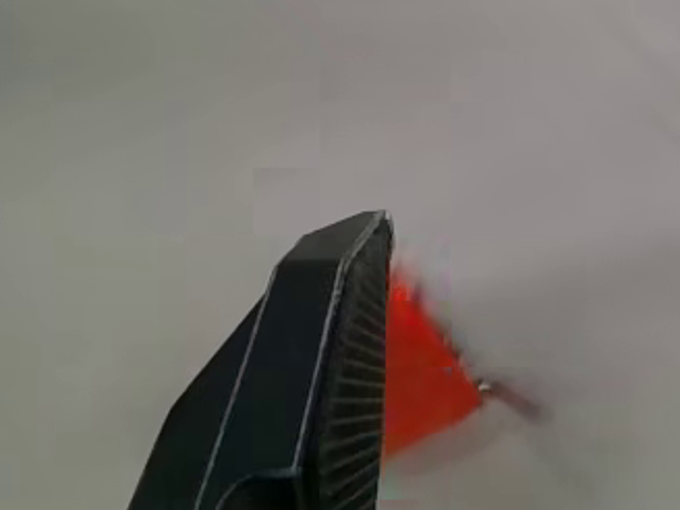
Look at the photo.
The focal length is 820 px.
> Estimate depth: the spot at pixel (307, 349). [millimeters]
That's 69 millimeters.
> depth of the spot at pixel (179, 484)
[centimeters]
6.2 centimeters from the camera.
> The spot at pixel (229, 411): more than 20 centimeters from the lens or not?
no
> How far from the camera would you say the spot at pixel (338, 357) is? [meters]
Its depth is about 0.070 meters.
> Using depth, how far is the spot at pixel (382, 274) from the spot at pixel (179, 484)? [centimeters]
Around 4.0 centimeters.
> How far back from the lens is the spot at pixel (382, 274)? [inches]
3.7 inches or so.
